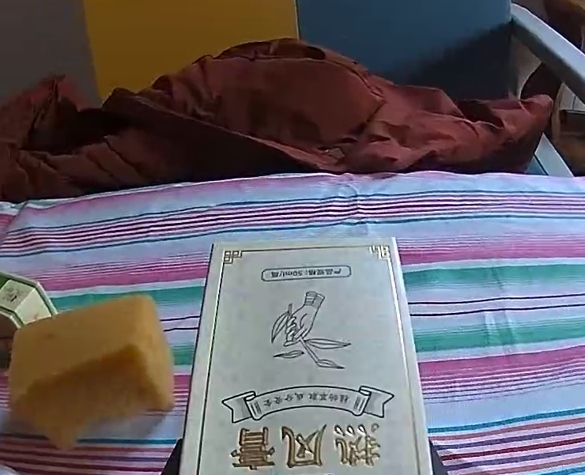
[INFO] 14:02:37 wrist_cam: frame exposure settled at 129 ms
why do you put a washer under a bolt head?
It spreads the clamping load and protects the surface underneath.
distance from camera to the spot at (2,295)?
Estimated at 26.7 centimetres.
I'm wondering how far the spot at (307,426) is from the spot at (284,57).
Close to 46.2 centimetres.
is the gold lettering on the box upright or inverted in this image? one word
Inverted
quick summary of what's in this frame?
A pale box with gold Chinese lettering and a yellow sponge are at a striped cloth, with a dark red garment lying behind.
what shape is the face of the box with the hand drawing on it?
Rectangular
At what distance from the camera does the yellow sponge at (93,371) appear?
Estimated at 20.0 centimetres.
distance camera the spot at (284,57)
It's roughly 49.3 centimetres from the lens.
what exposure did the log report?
129 ms
